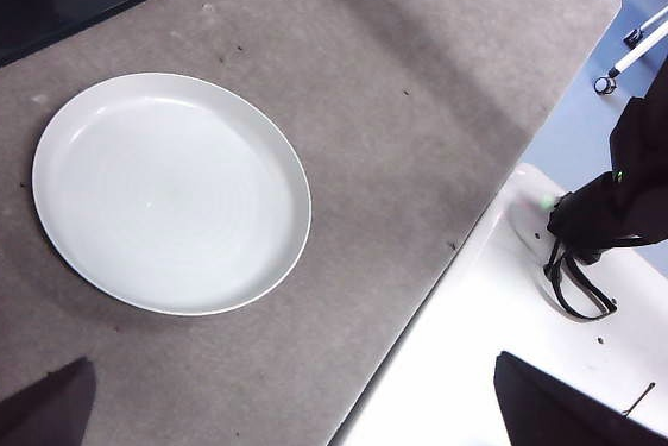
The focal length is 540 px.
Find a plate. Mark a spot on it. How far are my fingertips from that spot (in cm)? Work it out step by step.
Where the fingertips would meet: at (300, 369), depth: about 12.3 cm
Plate: at (171, 192), depth: about 37.9 cm
Ahead = object depth - fingertip depth = 37.9 - 12.3 = 25.6 cm
Right of the fingertips: about -8.9 cm
Down from the fingertips: about -6.3 cm
Straight-line distance = sqrt(ahead^2 + right^2 + down^2) = sqrt(25.6^2 + (-8.9)^2 + (-6.3)^2) = 27.8 cm
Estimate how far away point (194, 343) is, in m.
0.346
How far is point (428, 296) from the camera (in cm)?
43.5
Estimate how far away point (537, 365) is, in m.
0.446
